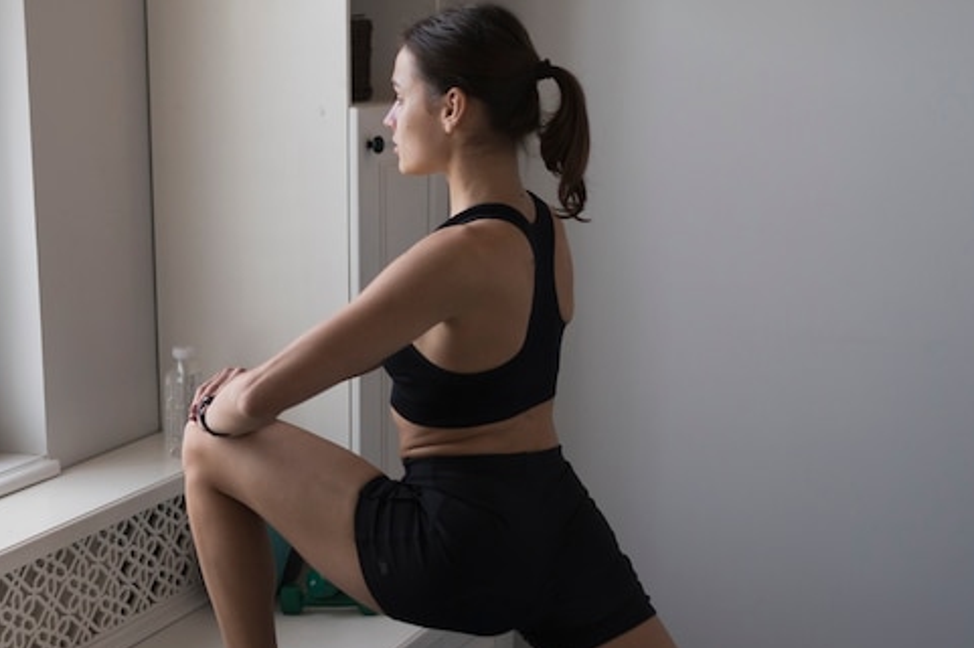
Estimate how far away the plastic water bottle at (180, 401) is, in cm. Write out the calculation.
Opposite edges: (177, 346), (177, 456)
Actual size: about 20.5 cm
Apparent size = 456 - 346 = 110 px
Focal length: about 1780 px
Distance from the camera = focal length * actual size / apparent size = 1780 * 20.5 / 110 = 331.7 cm
